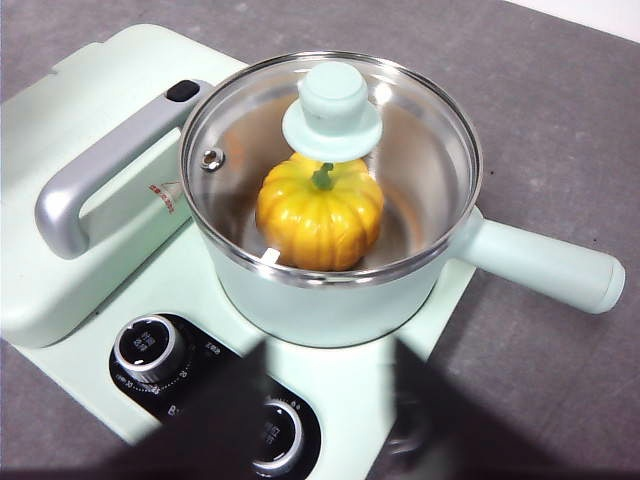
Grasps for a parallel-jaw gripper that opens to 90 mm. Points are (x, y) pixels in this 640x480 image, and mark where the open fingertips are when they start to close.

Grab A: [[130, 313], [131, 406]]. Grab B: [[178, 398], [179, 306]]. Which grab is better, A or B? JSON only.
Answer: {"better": "A", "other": "blocked"}

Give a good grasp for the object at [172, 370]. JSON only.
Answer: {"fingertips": [[107, 334], [198, 377]]}

